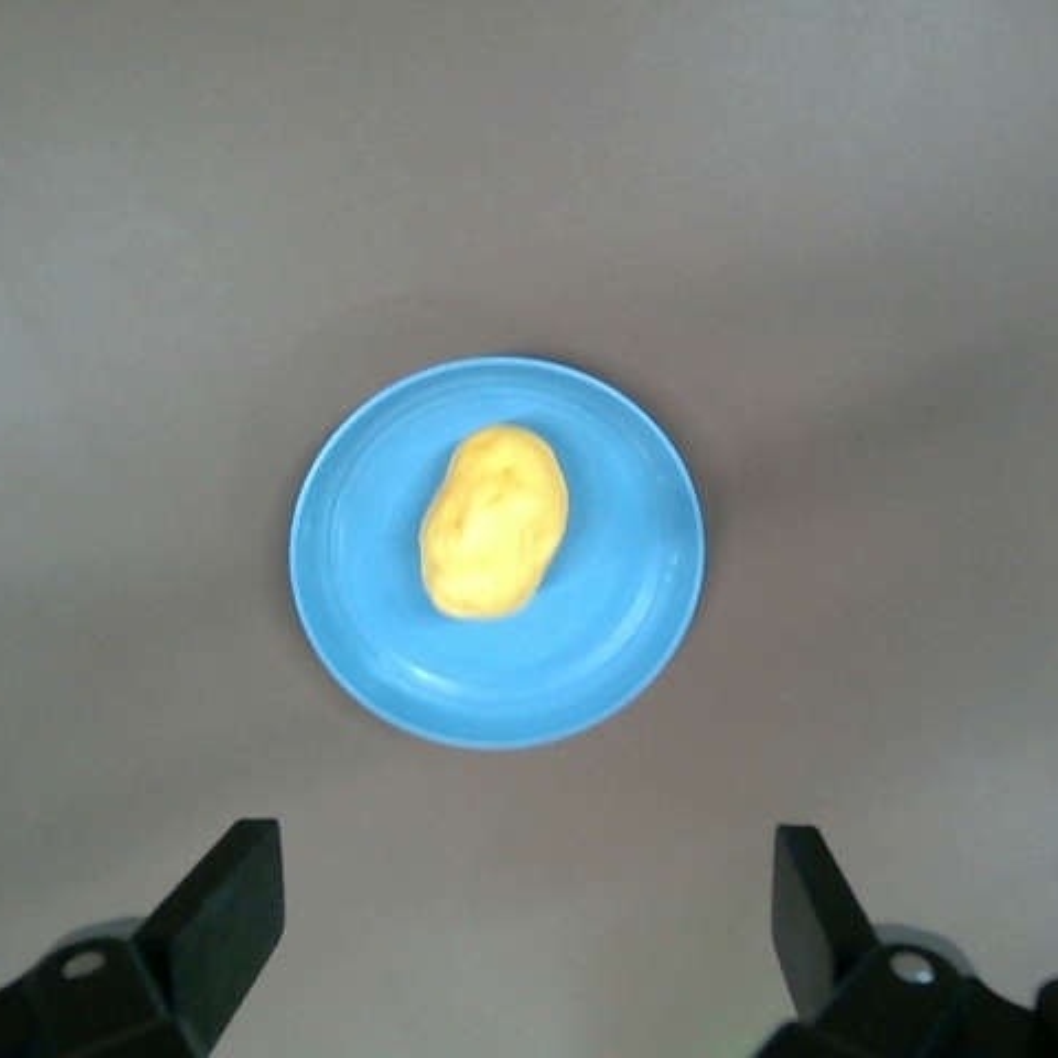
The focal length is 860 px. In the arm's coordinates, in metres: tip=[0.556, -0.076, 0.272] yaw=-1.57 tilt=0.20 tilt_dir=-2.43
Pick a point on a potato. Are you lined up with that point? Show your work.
Potato: at (492, 521)
Spot straight below the gripper: (493, 531)
Gap right in the image ~ 0.000 m
Gap up in the image ~ 0.004 m
Image right, in the arm's axes = (cos(yaw), sin(yaw)) = (cos(-1.57), sin(-1.57)) = (0.001, -1.000)
Image up, in the arm's axes = (-sin(yaw), cos(yaw)) = (1.000, 0.001)
Move = gap right * image right + gap up * image up = 0.000 * (0.001, -1.000) + 0.004 * (1.000, 0.001) = (0.004, 0.000) m
Goal = tip + move = (0.556, -0.076) + (0.004, 0.000) = (0.560, -0.076) m
Length of the move = sqrt(0.004**2 + 0.000**2) = 0.004 m
Lined up (within 0.02 m)? 0.004 < 0.02, so yes
